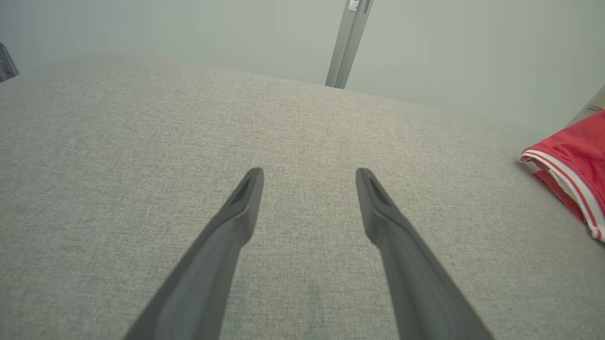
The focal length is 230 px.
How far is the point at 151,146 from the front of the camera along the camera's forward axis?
0.213 meters

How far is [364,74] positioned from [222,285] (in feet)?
2.576

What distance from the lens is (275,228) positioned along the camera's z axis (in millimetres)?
176

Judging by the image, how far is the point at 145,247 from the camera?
0.148 metres

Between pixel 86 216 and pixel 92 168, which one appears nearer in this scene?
pixel 86 216

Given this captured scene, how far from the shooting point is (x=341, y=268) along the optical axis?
0.163 meters

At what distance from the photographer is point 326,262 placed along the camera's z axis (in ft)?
0.539

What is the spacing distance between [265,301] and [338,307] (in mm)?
47

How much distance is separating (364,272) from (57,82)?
41.6 cm

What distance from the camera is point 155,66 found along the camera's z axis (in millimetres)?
354

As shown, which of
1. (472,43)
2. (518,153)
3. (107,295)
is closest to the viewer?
(107,295)

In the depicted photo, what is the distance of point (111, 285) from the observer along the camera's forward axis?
0.130 meters

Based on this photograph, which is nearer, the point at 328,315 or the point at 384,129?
the point at 328,315

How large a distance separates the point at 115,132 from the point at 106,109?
0.049m

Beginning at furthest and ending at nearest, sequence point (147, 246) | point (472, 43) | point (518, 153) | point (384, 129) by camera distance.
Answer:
1. point (472, 43)
2. point (518, 153)
3. point (384, 129)
4. point (147, 246)

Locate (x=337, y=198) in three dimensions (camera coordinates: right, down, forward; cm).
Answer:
(3.2, 3.5, 20.8)

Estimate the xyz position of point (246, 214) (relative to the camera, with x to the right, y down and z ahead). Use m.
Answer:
(-0.020, 0.019, 0.080)

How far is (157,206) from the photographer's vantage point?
17.0 cm

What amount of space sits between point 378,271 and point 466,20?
799 millimetres

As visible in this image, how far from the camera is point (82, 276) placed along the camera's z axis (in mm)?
129

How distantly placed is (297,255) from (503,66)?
37.64 inches

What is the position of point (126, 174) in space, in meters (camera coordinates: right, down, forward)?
(-0.145, 0.013, 0.185)

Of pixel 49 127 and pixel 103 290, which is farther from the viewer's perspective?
pixel 49 127
